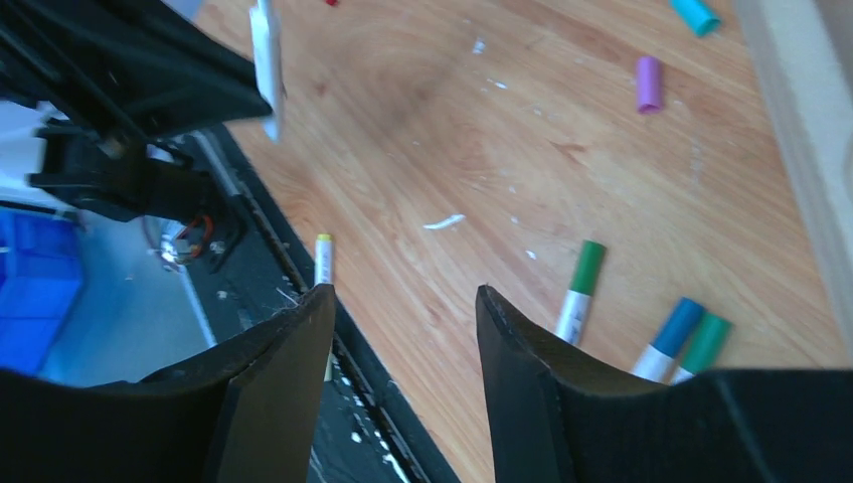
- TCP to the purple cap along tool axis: 137 mm
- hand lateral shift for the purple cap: 136 mm to the right
